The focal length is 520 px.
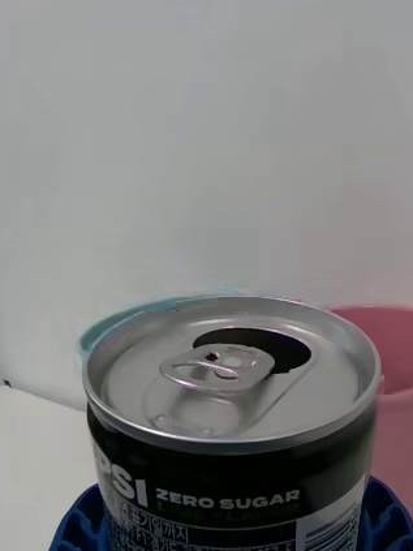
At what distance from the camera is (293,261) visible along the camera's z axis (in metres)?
0.467

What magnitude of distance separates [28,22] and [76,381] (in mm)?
488

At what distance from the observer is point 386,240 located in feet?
1.320

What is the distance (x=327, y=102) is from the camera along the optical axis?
40.5cm

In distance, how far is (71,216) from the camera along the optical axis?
679 mm

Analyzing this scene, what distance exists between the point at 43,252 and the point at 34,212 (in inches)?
2.21

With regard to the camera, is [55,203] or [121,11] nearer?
[121,11]

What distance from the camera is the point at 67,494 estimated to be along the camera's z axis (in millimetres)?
600

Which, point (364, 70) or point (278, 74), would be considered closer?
point (364, 70)

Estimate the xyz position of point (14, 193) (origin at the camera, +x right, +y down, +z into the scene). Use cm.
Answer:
(-27.1, -11.5, 75.2)

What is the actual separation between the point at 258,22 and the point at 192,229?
20.3 centimetres

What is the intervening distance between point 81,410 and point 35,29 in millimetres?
534

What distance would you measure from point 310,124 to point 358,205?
76mm

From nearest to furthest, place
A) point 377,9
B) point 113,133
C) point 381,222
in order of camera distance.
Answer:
point 377,9 < point 381,222 < point 113,133

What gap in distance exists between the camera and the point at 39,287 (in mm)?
786

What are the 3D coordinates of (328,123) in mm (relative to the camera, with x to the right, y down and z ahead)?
(97, -120, 409)

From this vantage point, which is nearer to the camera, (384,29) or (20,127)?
(384,29)

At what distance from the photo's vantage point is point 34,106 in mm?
661

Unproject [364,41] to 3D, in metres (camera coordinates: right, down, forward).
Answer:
(0.114, -0.168, 0.374)

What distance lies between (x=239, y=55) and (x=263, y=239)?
159 millimetres

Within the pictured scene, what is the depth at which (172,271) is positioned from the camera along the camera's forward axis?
578 millimetres

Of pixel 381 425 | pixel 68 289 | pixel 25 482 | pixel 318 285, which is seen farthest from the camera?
pixel 68 289

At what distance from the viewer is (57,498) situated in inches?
23.52
